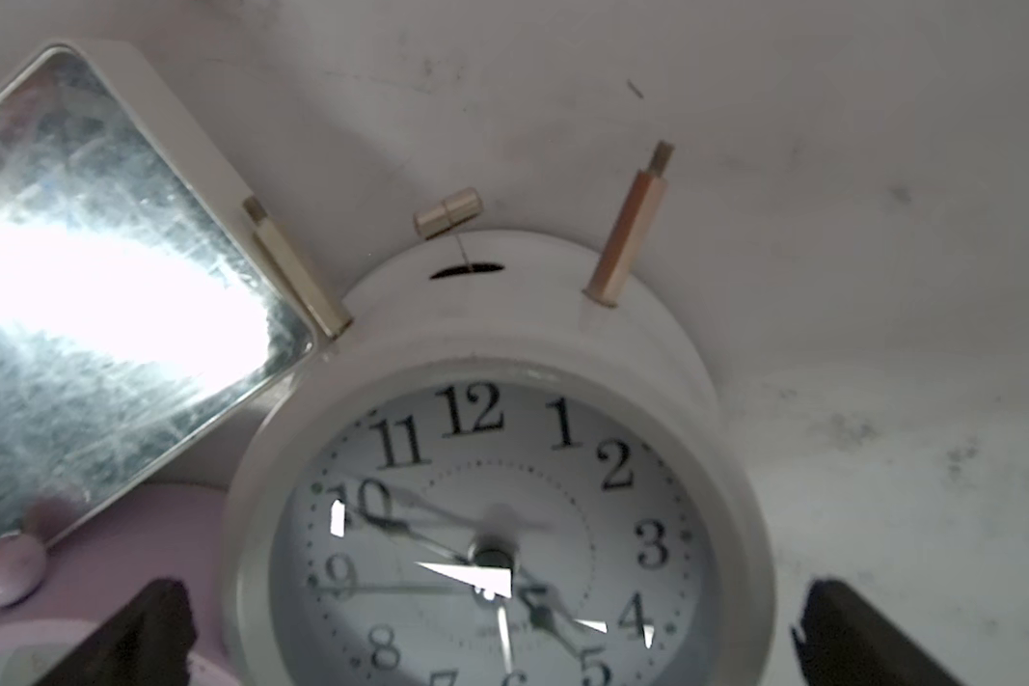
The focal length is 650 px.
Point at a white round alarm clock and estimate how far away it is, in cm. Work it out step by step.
Location: (498, 554)
Edges: (229, 647), (730, 458)
Apparent size = sqrt((730 - 229)**2 + (647 - 458)**2) = 535 px
Real size ~ 7.7 cm
Distance from the camera = focal length * real size / apparent size = 650 * 7.7 / 535 = 9.4 cm
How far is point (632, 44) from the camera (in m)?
0.117
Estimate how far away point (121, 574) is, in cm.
12.0
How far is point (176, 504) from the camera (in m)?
0.136
